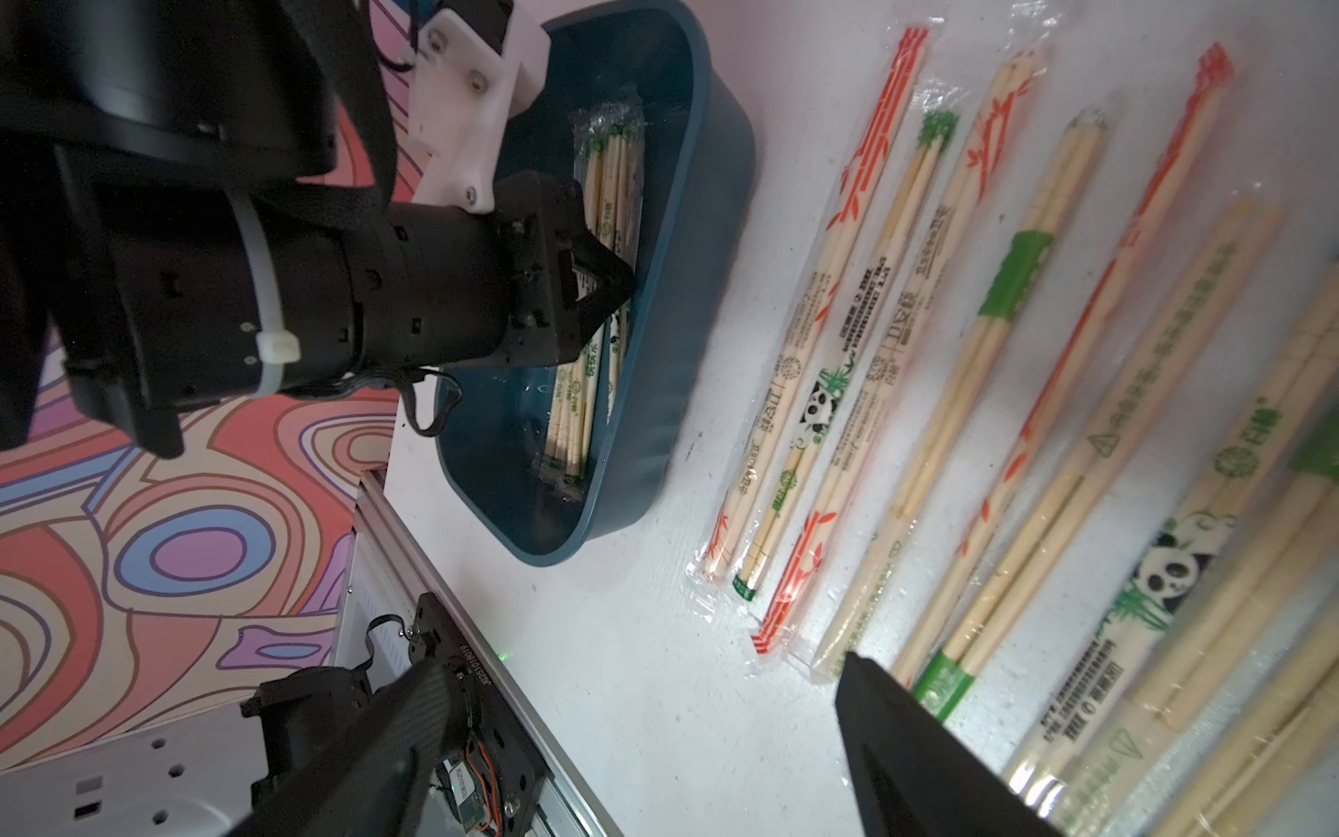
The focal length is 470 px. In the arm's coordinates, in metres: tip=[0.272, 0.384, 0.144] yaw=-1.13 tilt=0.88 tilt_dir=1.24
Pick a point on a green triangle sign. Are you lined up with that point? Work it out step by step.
Green triangle sign: pixel (1123, 742)
Going straight down, the gripper lands at: (852, 583)
Error right in the picture ≈ 0.074 m
Error up in the picture ≈ -0.034 m
Picture right, in the arm's axes = (cos(yaw), sin(yaw)) = (cos(-1.13), sin(-1.13)) = (0.427, -0.904)
Picture up, in the arm's axes = (-sin(yaw), cos(yaw)) = (0.904, 0.427)
Move = error right × picture right + error up × picture up = 0.074 × (0.427, -0.904) + (-0.034) × (0.904, 0.427) = (0.001, -0.081) m
Target = tip + move = (0.272, 0.384) + (0.001, -0.081) = (0.273, 0.303) m
Length of the move = √(0.001² + (-0.081)²) = 0.081 m
Lined up (within 0.02 m)? 0.081 ≥ 0.02, so no
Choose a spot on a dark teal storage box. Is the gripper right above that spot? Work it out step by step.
Dark teal storage box: pixel (639, 42)
Going straight down, the gripper lands at: (852, 583)
Error right in the picture ≈ -0.069 m
Error up in the picture ≈ 0.223 m
Picture right, in the arm's axes = (cos(yaw), sin(yaw)) = (cos(-1.13), sin(-1.13)) = (0.427, -0.904)
Picture up, in the arm's axes = (-sin(yaw), cos(yaw)) = (0.904, 0.427)
Move = error right × picture right + error up × picture up = -0.069 × (0.427, -0.904) + 0.223 × (0.904, 0.427) = (0.172, 0.158) m
Target = tip + move = (0.272, 0.384) + (0.172, 0.158) = (0.444, 0.542) m
Length of the move = √(0.172² + 0.158²) = 0.234 m
Lined up (within 0.02 m)? 0.234 ≥ 0.02, so no
